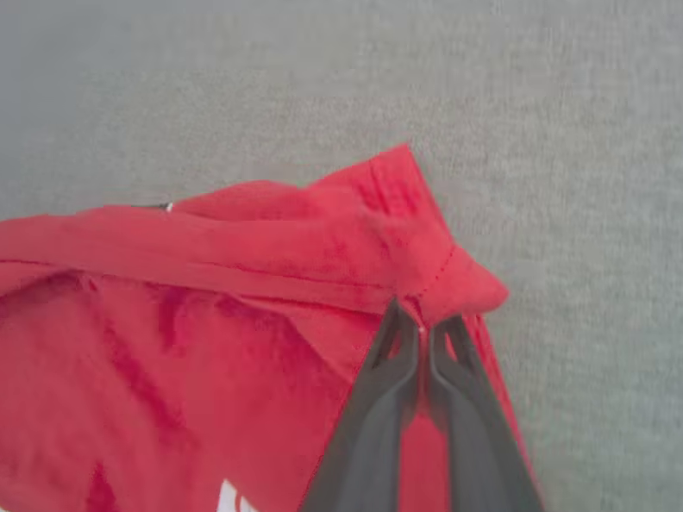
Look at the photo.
Work out how far the surface at (592, 94) is from the camera's viewpoint. I need it in cm. No need to be exact. Just the number.

16

Tell me which of the surface at (396, 154) and the surface at (13, 146) sits nearer to the lens.

surface at (396, 154)

What is the true 3D distance from the surface at (627, 477) to the surface at (13, 146) (cm)? No need to be exact. Just the number.

41

Quick check: how far is the surface at (274, 301) from the surface at (396, 154) (cm)? No need to be exact. Just the number.

8

How far from the camera would you say the surface at (372, 149) is (cm)? No need to be exact. Just the number.

20

